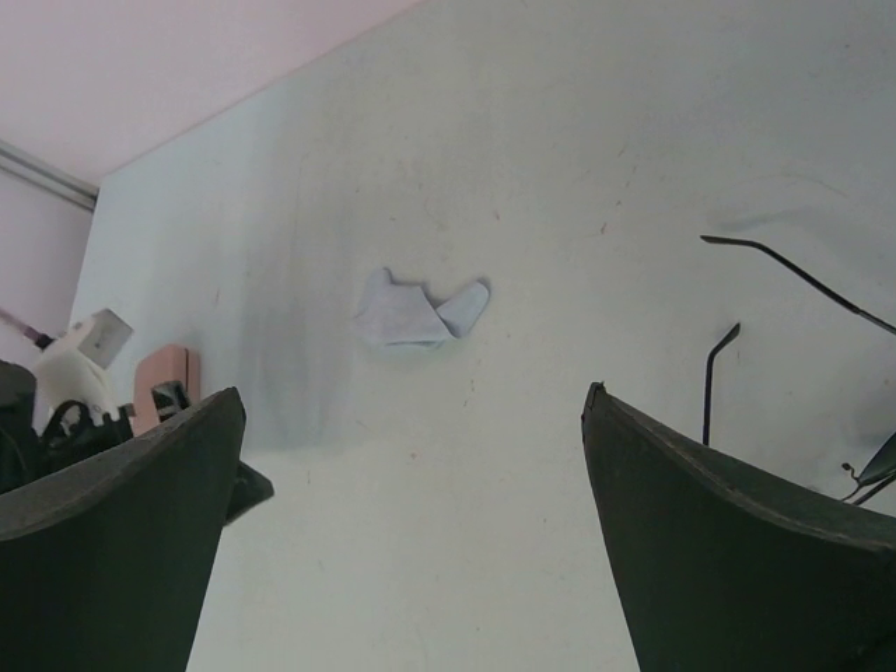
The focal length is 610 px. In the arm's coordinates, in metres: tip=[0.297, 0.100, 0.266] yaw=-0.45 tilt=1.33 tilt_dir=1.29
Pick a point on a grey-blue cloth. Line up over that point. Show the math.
Grey-blue cloth: at (396, 321)
Where the gripper would land: (664, 506)
Gap right in the picture ≈ -0.175 m
Gap up in the picture ≈ 0.152 m
Picture right, in the arm's axes = (cos(yaw), sin(yaw)) = (cos(-0.45), sin(-0.45)) = (0.900, -0.435)
Picture up, in the arm's axes = (-sin(yaw), cos(yaw)) = (0.435, 0.900)
Move = gap right * picture right + gap up * picture up = -0.175 * (0.900, -0.435) + 0.152 * (0.435, 0.900) = (-0.091, 0.213) m
Goal = tip + move = (0.297, 0.100) + (-0.091, 0.213) = (0.206, 0.313) m
Distance to move = sqrt((-0.091)^2 + 0.213^2) = 0.232 m
Lined up to begin with (within 0.02 m)? 0.232 >= 0.02, so no
